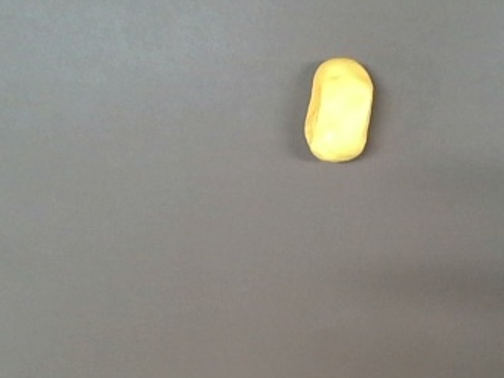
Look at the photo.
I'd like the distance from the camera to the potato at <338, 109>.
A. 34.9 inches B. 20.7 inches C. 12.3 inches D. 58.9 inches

B. 20.7 inches

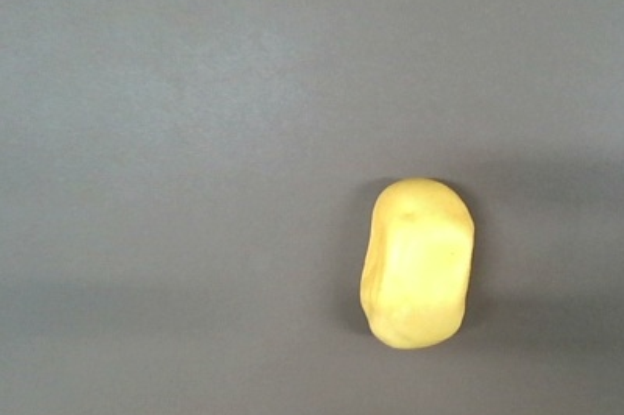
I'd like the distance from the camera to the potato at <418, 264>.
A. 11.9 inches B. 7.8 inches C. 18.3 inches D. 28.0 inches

A. 11.9 inches

